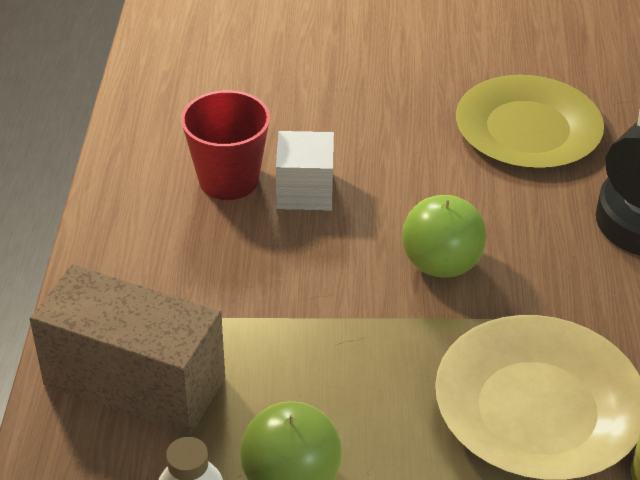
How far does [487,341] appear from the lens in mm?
1185

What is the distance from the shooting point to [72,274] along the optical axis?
114.0cm

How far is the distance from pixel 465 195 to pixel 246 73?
313mm

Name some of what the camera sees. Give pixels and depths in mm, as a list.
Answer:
- block (304, 170): 1298 mm

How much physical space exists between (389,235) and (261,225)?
129 millimetres

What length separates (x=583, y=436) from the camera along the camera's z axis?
1.125m

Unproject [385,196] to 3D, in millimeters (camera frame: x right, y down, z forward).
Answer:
(68, -45, 1351)

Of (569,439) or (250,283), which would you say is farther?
(250,283)

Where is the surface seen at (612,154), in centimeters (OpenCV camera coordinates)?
(27.9, -8.2, 124.6)

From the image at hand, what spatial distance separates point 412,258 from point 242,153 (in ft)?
0.658

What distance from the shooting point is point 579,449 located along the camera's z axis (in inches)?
43.80

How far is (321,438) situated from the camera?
1.038m

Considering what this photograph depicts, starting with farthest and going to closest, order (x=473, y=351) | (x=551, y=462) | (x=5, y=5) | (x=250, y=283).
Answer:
(x=5, y=5), (x=250, y=283), (x=473, y=351), (x=551, y=462)

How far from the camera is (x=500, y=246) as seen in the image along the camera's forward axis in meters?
1.299

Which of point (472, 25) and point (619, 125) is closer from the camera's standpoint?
point (619, 125)

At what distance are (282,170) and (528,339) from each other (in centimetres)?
29.8

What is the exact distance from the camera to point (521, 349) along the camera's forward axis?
1189 millimetres

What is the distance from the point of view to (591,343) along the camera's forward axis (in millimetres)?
1180
